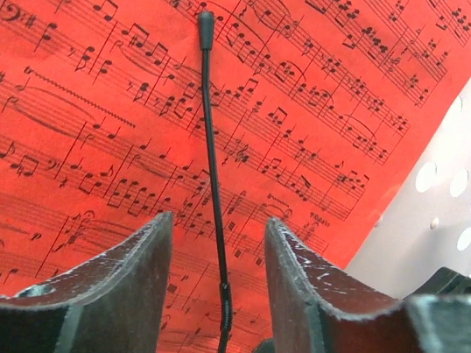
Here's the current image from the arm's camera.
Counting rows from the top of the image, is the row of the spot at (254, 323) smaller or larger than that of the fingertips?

larger

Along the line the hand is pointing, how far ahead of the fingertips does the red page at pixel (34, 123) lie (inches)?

0.3 inches

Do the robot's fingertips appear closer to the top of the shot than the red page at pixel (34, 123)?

no

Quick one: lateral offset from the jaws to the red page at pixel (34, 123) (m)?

left 0.058 meters

